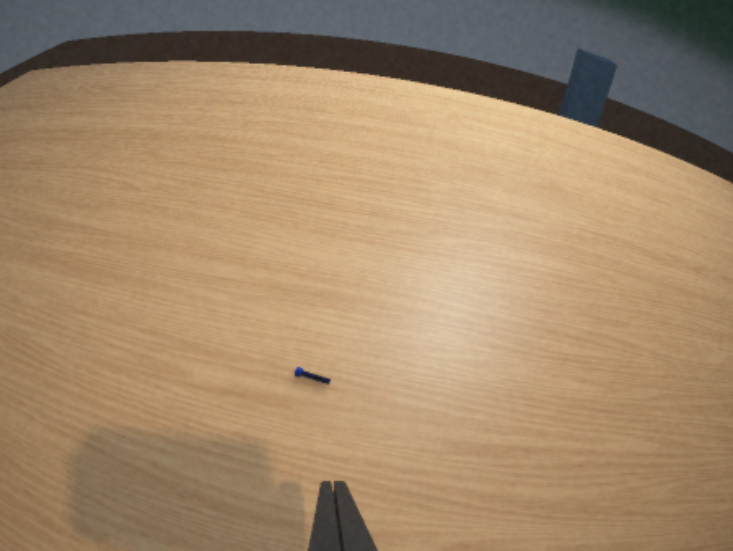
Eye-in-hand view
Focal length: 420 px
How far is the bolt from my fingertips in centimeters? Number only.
8.1
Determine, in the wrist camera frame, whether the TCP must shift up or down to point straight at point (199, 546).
down
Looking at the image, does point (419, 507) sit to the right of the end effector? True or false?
true
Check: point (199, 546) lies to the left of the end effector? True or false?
true
